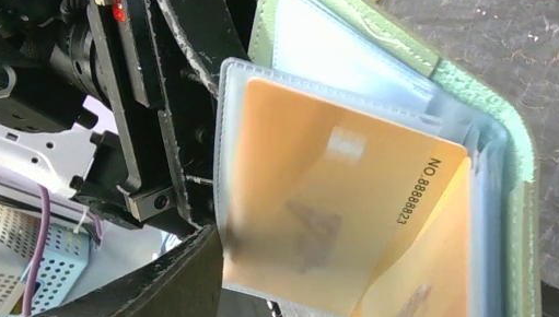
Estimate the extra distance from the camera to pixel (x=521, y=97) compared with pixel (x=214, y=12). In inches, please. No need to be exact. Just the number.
6
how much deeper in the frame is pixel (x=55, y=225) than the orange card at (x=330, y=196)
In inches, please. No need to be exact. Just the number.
28
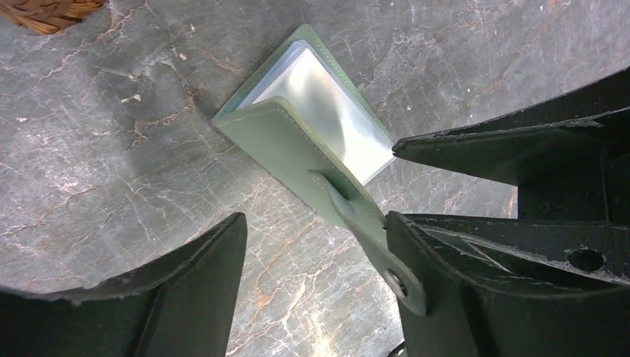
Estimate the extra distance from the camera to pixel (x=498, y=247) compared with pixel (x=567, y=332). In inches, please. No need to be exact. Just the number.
3
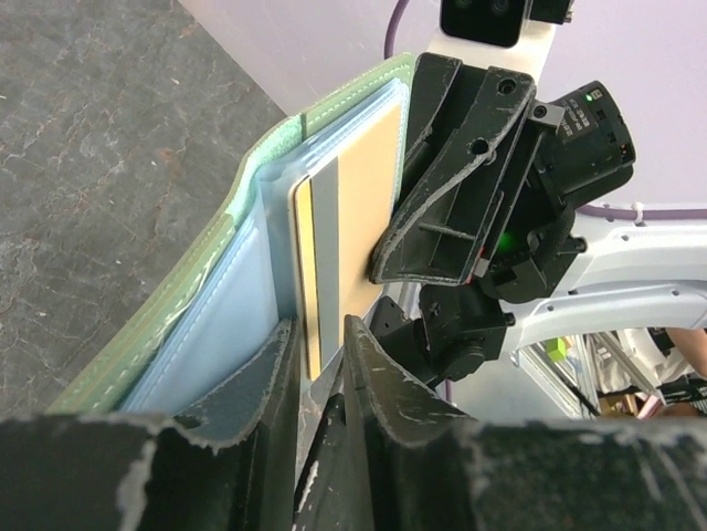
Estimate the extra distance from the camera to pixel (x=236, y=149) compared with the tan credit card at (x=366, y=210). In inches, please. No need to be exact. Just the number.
15
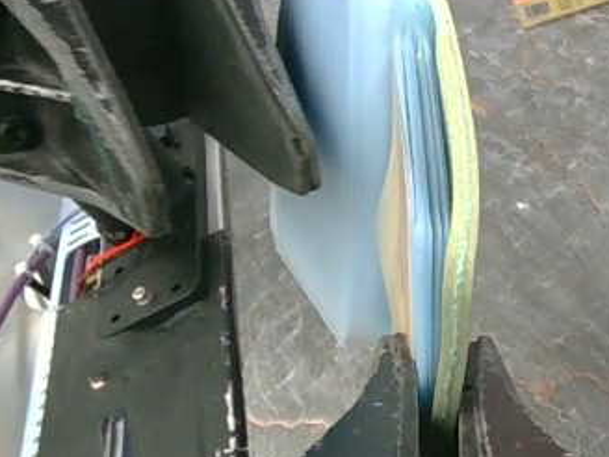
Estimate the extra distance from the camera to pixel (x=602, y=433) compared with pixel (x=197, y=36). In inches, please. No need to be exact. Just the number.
3
